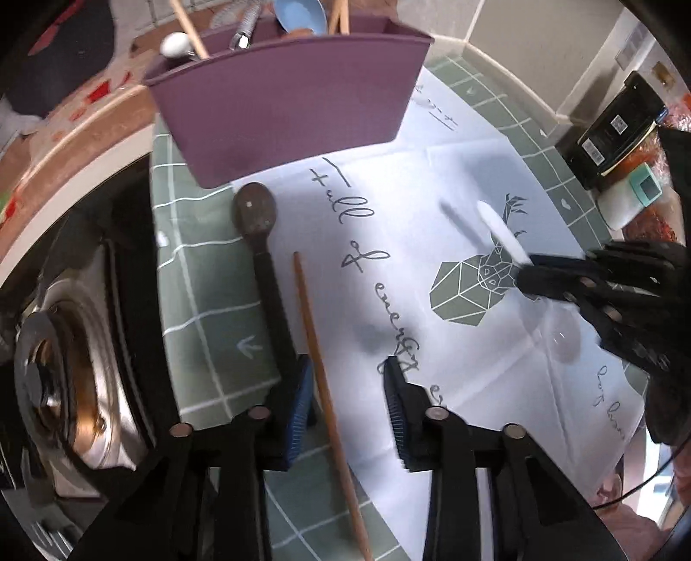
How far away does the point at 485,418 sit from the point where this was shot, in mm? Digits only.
144
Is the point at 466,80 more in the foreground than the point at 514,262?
No.
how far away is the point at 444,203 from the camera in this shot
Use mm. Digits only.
194
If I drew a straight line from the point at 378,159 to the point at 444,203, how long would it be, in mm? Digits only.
65
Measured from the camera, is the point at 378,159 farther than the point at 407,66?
Yes.
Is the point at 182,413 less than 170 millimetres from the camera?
Yes.
